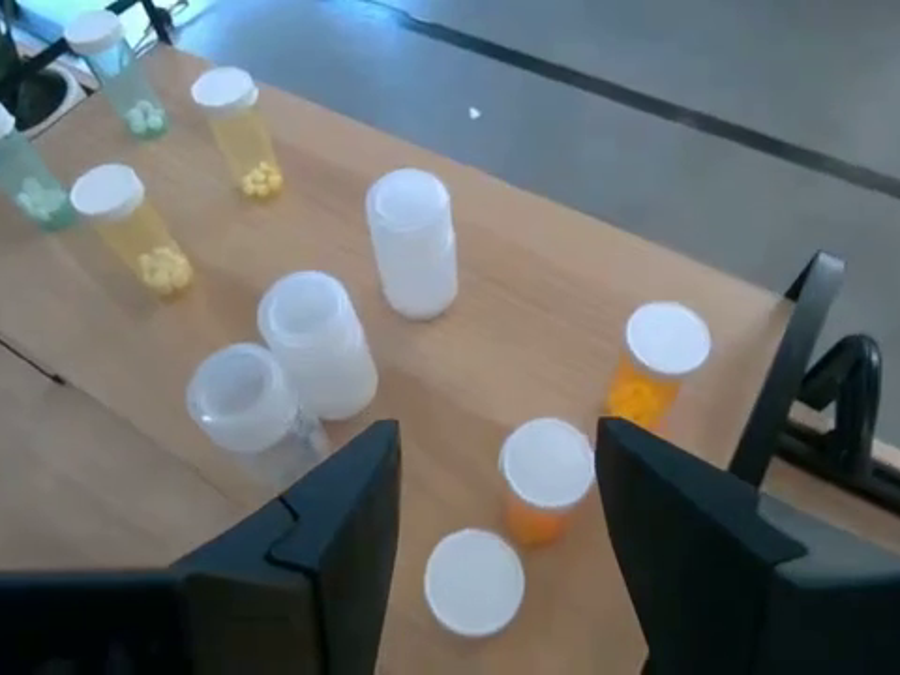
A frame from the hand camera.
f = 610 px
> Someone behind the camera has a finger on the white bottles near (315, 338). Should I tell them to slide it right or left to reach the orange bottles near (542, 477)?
right
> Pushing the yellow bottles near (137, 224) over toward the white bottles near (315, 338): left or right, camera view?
right
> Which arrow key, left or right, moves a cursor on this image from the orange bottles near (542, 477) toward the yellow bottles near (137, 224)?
left
